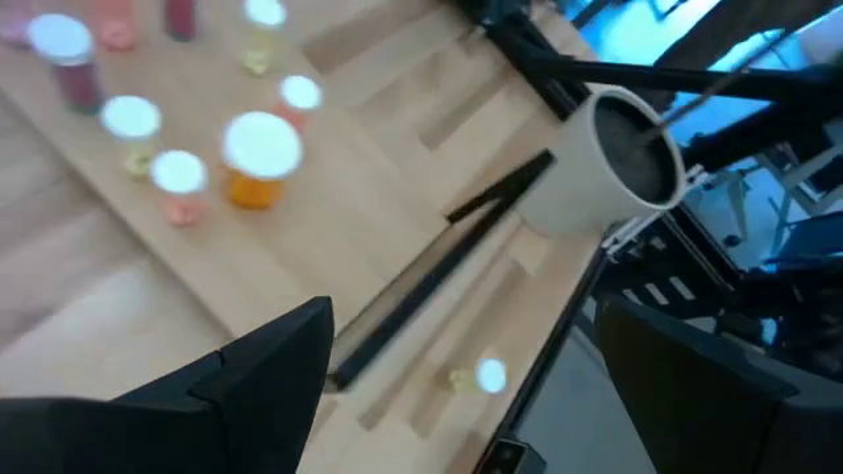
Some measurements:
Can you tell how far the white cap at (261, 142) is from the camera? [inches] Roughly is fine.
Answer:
10 inches
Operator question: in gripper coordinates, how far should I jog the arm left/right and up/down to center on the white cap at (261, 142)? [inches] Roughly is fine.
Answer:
left 4 inches, then up 1 inch
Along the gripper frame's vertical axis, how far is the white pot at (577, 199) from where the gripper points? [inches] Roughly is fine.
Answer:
down 2 inches
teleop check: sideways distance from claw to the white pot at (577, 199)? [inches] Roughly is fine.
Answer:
right 6 inches
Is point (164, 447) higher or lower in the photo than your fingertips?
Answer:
lower
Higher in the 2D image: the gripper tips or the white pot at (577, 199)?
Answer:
the white pot at (577, 199)
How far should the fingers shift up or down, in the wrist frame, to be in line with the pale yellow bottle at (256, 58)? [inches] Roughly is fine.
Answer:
up 3 inches
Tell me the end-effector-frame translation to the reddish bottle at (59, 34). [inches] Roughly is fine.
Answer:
left 8 inches, then up 3 inches, then forward 6 inches
